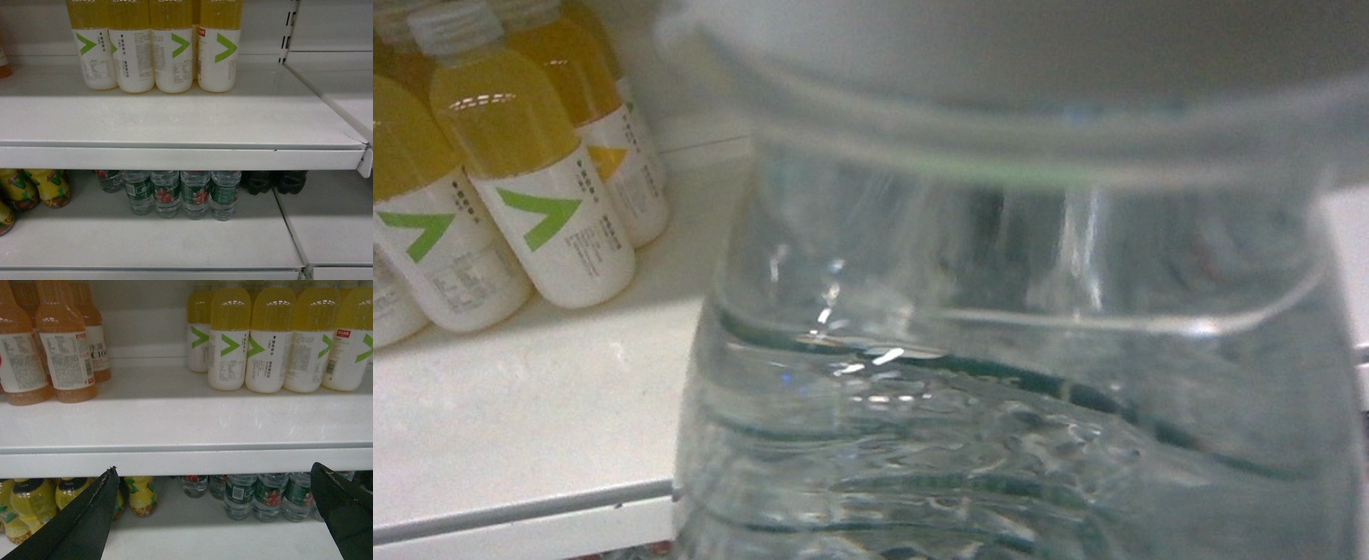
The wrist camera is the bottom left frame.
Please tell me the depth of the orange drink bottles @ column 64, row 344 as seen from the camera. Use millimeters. 334
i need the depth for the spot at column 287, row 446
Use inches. 10.8
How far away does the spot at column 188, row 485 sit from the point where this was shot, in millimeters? 578
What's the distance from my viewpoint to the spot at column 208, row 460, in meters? 0.271
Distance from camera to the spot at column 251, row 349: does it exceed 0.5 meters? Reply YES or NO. NO
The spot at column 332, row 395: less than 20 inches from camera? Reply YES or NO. YES
